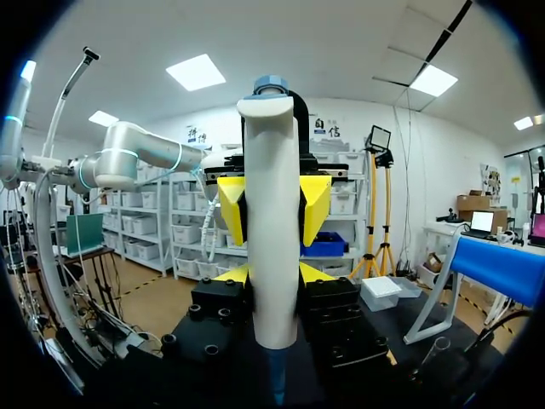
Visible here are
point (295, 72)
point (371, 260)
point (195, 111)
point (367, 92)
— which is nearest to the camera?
point (371, 260)

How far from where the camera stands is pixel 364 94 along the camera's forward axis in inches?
80.26

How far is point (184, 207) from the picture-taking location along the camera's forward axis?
207.6cm

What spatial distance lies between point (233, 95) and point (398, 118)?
101.34 inches

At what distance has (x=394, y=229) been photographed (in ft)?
6.979

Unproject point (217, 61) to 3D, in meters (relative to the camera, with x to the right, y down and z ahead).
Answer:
(-0.661, -1.549, 1.505)

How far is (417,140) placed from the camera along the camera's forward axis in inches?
82.25

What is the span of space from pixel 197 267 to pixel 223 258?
367mm

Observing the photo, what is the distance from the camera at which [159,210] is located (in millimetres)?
2031

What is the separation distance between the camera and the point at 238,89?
2.147m

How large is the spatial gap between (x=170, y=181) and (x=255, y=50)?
1873 millimetres

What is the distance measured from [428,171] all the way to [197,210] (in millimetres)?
3402

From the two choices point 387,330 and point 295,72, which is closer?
point 387,330

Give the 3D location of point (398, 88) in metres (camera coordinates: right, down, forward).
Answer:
(1.680, -1.525, 1.676)

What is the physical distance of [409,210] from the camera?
82.97 inches

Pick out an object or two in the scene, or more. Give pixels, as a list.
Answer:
- pipette [272,214]

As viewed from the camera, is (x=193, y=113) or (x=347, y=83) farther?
(x=193, y=113)

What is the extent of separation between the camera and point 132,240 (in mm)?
2358
